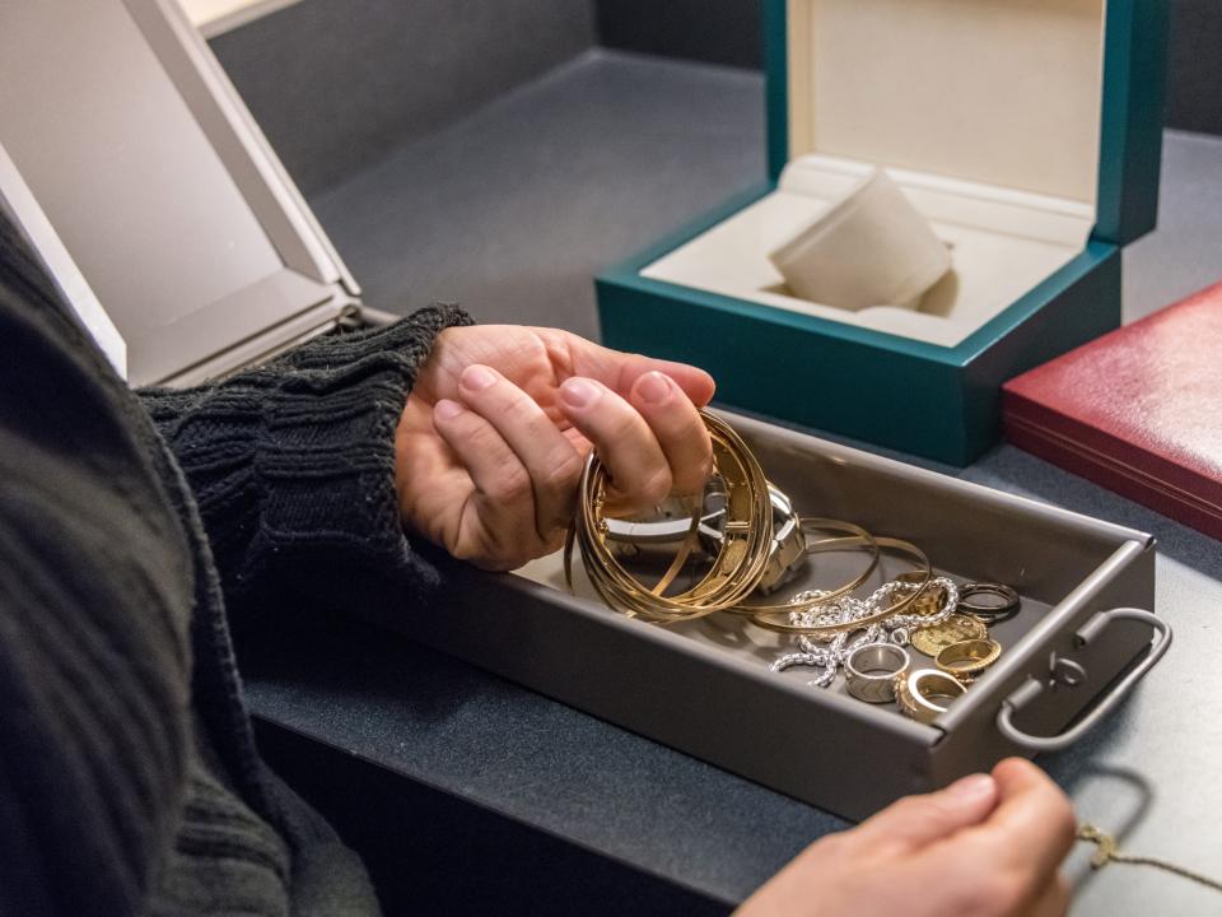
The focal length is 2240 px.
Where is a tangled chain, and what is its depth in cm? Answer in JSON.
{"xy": [868, 634], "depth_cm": 74.2}
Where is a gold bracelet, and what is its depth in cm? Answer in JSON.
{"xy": [857, 622], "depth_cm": 74.2}
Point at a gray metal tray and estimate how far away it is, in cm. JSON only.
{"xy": [834, 726], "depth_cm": 65.6}
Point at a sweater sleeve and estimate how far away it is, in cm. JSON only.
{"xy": [306, 464], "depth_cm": 73.1}
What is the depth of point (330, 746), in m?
0.747
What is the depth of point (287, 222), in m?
0.946
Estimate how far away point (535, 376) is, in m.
0.796
